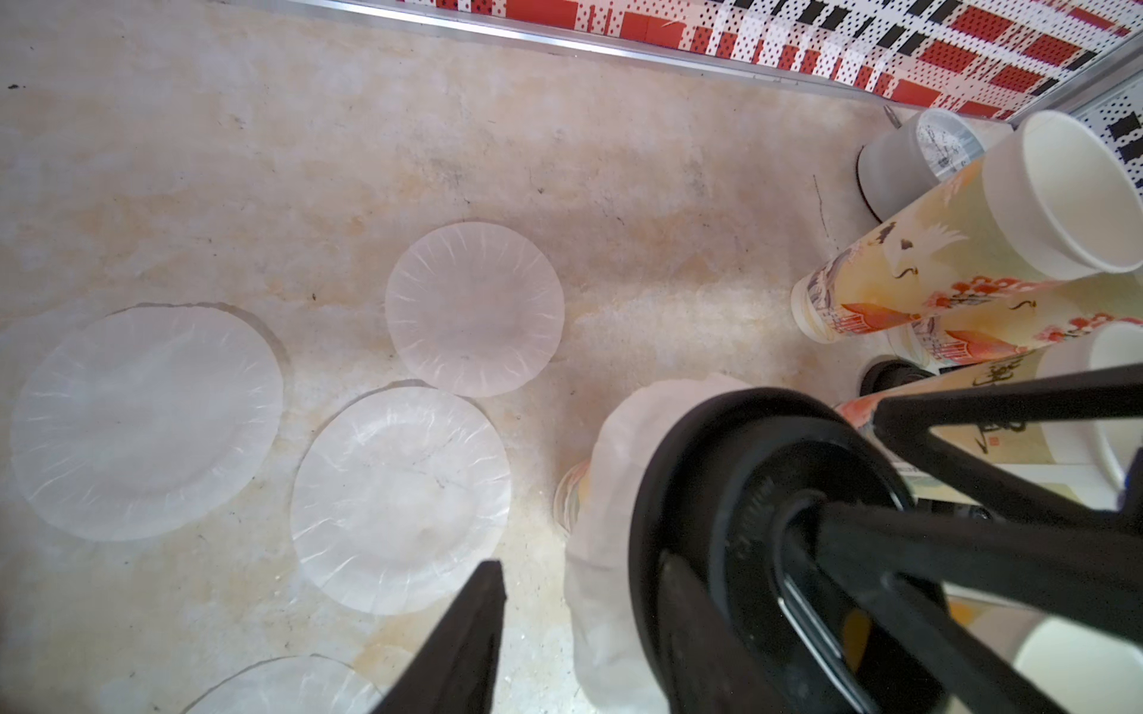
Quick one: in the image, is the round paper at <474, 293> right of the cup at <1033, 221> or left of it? Left
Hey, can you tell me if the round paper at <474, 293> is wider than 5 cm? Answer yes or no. Yes
